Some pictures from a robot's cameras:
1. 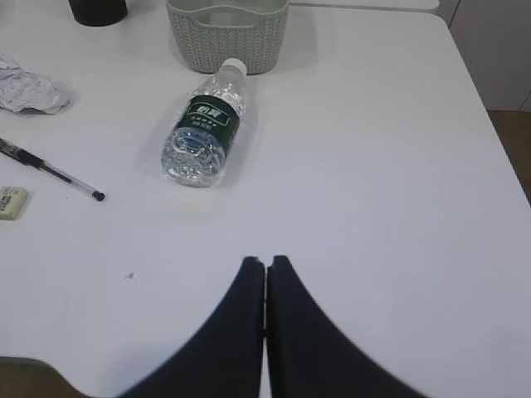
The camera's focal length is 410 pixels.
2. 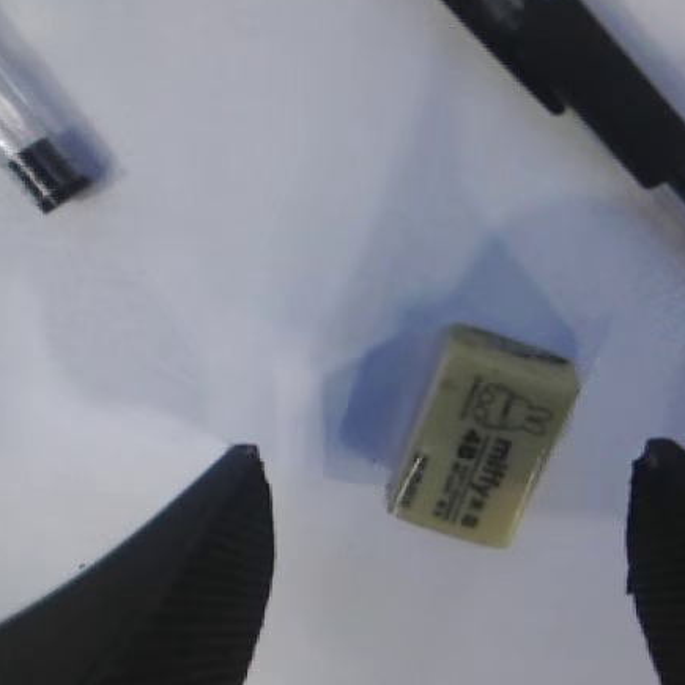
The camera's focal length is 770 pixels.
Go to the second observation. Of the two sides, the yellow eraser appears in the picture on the right.
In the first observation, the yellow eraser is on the left.
